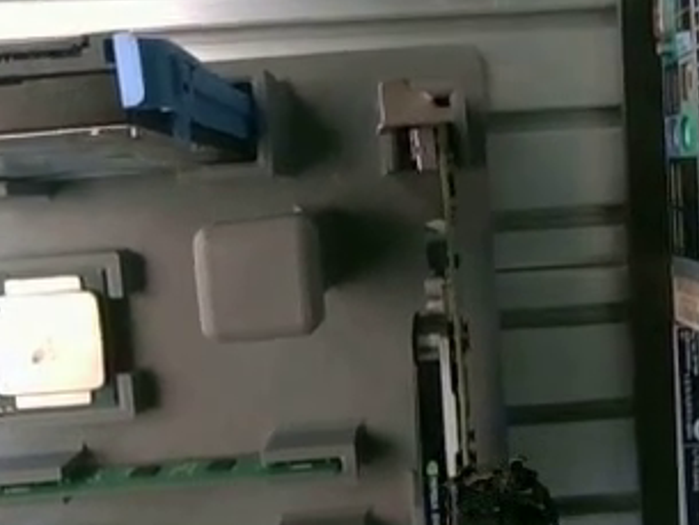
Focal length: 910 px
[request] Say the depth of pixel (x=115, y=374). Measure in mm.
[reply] 357mm
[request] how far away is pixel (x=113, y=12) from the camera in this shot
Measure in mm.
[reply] 365mm
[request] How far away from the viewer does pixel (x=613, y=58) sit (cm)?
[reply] 34.8cm
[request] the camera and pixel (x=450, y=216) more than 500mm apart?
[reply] no
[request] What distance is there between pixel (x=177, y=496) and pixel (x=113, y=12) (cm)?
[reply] 19.2cm
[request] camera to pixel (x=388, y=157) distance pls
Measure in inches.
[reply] 12.5in
